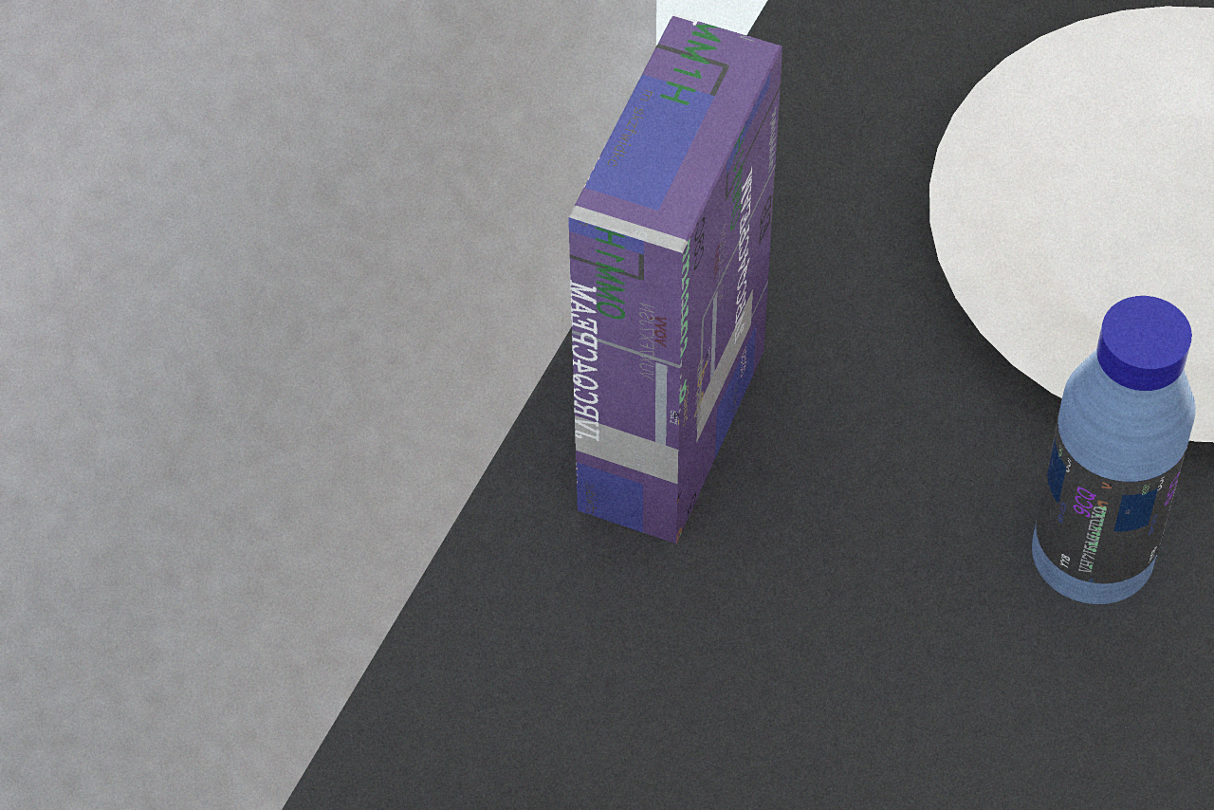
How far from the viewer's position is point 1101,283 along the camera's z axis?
118.2 centimetres

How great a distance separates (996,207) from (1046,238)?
24 mm

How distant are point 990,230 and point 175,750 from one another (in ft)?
2.073

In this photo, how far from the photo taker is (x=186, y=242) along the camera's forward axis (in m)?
1.383

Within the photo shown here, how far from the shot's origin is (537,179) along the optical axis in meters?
1.839

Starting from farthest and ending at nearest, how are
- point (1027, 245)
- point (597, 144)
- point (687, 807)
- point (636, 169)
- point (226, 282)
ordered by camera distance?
point (597, 144) > point (226, 282) > point (1027, 245) > point (687, 807) > point (636, 169)

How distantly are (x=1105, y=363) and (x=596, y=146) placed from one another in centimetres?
95.2

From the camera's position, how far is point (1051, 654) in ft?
3.587

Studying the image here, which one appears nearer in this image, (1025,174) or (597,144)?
(1025,174)

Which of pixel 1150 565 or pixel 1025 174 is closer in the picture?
pixel 1150 565

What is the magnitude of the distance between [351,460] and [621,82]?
358mm

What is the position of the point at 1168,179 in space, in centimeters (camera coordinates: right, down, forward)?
(22.7, -9.1, 121.0)

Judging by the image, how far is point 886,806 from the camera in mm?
1060

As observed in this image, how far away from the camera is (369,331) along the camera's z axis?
1.658 metres

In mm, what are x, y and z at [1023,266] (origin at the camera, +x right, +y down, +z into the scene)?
(164, -54, 1181)

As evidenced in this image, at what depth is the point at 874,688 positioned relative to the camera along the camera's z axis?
1086 mm

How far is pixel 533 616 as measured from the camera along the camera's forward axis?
3.622 ft

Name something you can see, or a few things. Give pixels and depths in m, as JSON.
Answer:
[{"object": "box", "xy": [672, 274], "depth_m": 0.982}]
